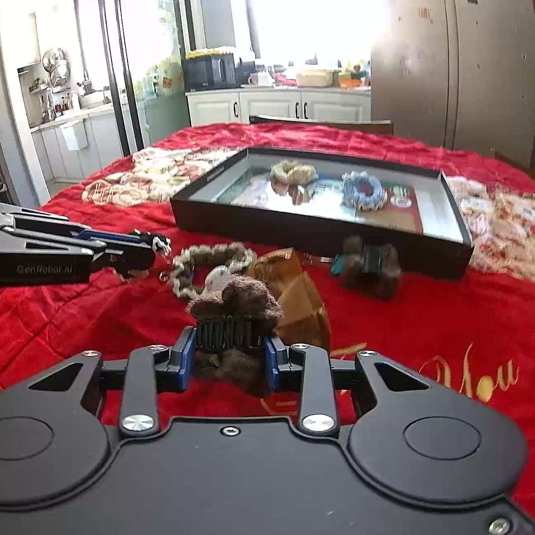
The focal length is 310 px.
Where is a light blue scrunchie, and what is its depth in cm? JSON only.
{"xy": [353, 197], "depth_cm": 34.5}
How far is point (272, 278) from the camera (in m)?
0.233
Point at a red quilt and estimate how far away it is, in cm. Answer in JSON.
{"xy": [483, 333], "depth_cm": 17.6}
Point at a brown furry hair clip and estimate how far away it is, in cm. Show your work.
Pixel: (243, 307)
Edges: (220, 380), (242, 276)
Size in the image = sqrt((242 - 220)^2 + (380 - 276)^2) = 106 px
Real size ≈ 4.4 cm
Distance = focal length * real size / size in the image = 310 * 4.4 / 106 = 12.9 cm
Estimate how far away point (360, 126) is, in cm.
77.2
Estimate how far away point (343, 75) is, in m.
1.654
